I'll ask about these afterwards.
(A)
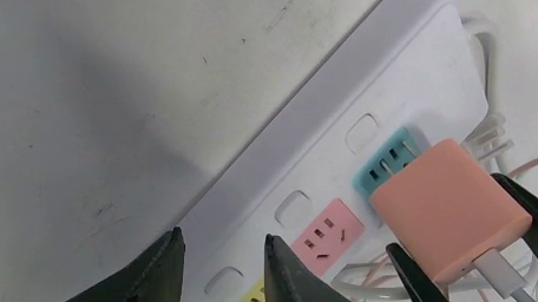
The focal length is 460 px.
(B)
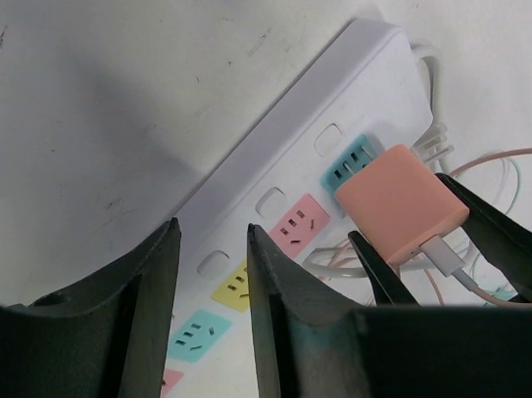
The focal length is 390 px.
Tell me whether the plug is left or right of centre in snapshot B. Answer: right
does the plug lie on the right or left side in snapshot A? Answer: right
